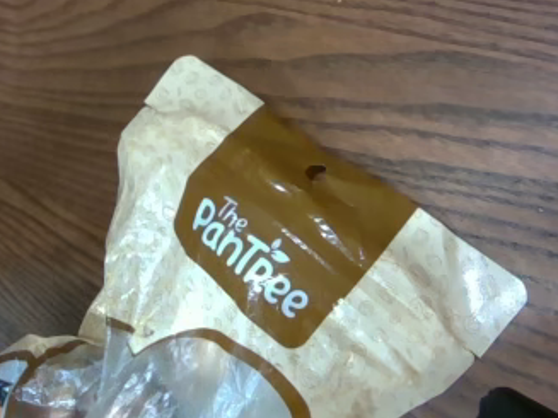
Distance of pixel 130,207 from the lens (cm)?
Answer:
That's 21cm.
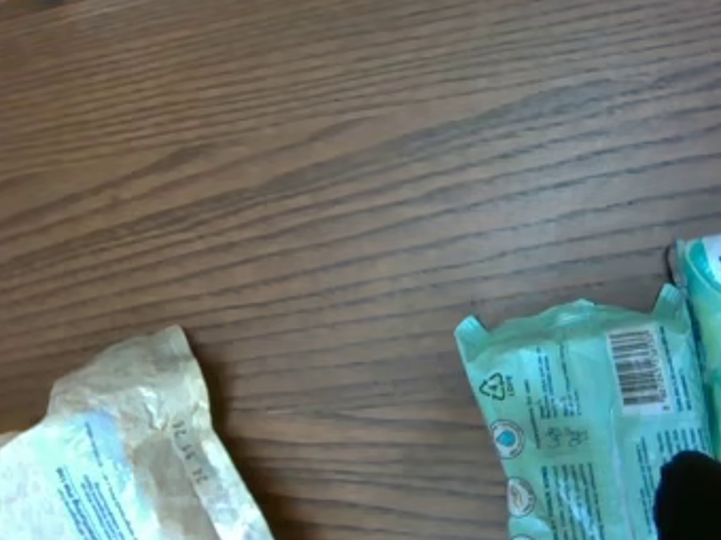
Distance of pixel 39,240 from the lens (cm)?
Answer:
That's 33cm.
